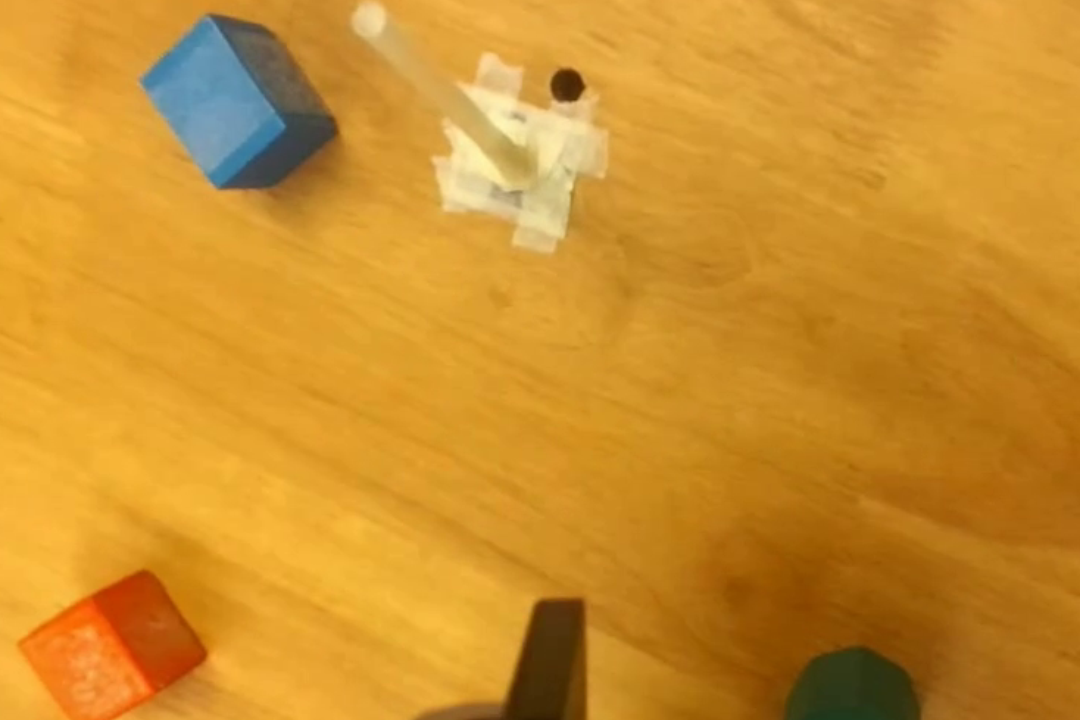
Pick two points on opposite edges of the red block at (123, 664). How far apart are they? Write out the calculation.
Real span ≈ 3.6 cm
Edges: (81, 602), (146, 699)
Span in pixels = √((146 − 81)² + (699 − 602)²) = 117 px
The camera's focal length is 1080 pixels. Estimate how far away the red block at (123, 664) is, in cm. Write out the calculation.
Depth = focal length × real span ÷ span in pixels = 1080 × 3.6 ÷ 117 = 33.2 cm
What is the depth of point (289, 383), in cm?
33.6
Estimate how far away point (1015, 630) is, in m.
0.314
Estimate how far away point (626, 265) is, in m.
0.305
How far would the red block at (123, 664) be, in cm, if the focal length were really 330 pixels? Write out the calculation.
Depth = focal length × real span ÷ span in pixels = 330 × 3.6 ÷ 117 = 10.2 cm
